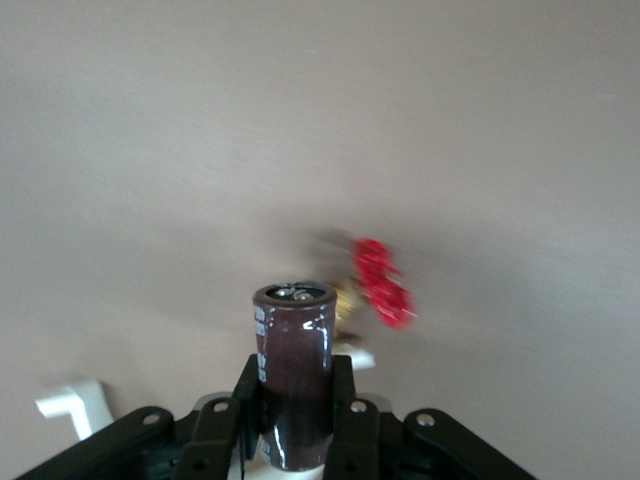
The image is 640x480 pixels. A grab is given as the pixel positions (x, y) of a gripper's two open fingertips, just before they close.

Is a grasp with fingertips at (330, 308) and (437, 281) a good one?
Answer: Yes

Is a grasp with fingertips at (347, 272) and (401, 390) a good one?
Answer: No

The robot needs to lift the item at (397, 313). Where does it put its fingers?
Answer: [[344, 293], [407, 261]]

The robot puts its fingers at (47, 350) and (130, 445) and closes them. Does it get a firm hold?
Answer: Yes

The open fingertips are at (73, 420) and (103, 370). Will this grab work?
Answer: Yes

